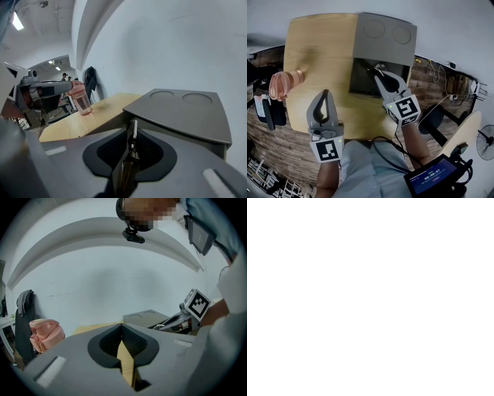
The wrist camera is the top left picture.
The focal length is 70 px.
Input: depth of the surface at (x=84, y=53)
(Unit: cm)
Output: 123.1 cm
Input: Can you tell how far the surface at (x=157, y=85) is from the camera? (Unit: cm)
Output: 30.5 cm
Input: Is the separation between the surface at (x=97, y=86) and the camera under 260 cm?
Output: yep
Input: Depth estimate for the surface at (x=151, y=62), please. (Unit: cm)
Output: 28.2 cm
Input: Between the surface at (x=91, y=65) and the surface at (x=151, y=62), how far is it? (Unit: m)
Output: 1.093 m
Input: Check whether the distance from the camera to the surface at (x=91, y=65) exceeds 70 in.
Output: nope
